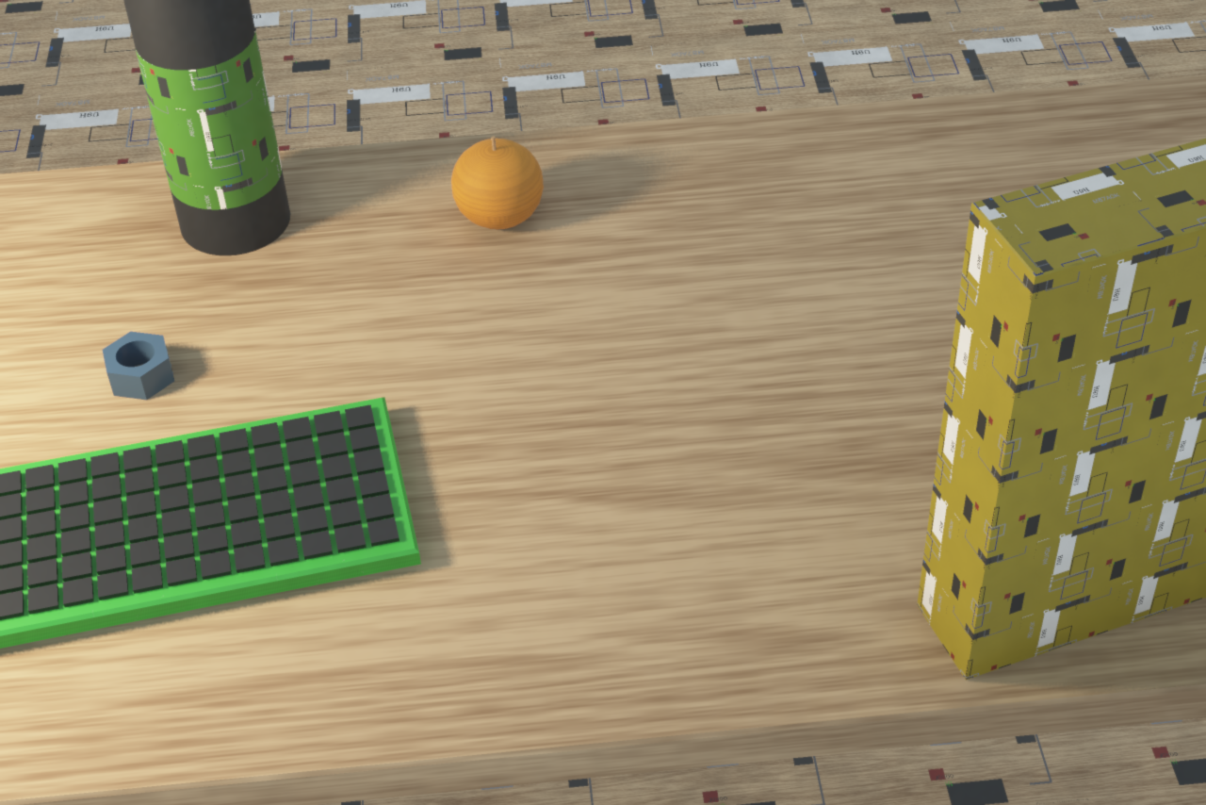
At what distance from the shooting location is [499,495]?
1.09m

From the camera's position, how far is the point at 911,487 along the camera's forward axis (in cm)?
108.5

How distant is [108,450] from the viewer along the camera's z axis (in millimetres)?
1108

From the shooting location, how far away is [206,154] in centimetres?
119.6

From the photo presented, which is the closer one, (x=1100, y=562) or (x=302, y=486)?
(x=1100, y=562)

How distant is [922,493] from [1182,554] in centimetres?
15.9

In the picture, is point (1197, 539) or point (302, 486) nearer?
point (1197, 539)

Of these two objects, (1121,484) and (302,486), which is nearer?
(1121,484)

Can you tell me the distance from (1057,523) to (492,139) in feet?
1.61

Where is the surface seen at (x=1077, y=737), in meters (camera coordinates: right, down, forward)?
(0.447, 0.316, 1.747)

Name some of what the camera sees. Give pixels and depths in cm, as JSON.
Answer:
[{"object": "nut", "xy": [135, 355], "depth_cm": 117.5}]

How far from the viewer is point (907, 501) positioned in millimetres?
1077

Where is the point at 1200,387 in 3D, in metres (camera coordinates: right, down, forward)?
(0.285, -0.007, 0.885)

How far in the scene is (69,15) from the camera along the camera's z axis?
8.844 feet

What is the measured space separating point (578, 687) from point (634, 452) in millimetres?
176

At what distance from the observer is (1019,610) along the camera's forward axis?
0.96m

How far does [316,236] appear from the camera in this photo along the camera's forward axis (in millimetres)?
1268

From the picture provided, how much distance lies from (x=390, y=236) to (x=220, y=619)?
0.34 metres
